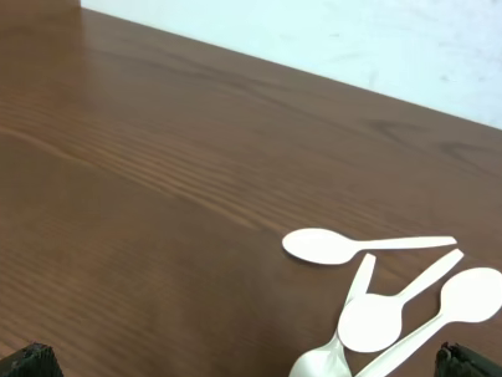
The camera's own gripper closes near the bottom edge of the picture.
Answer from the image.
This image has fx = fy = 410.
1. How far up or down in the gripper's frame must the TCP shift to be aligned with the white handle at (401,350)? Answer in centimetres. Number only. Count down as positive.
11.9
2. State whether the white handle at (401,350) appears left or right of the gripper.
right
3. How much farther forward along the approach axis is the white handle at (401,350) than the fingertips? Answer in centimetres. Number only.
13.1
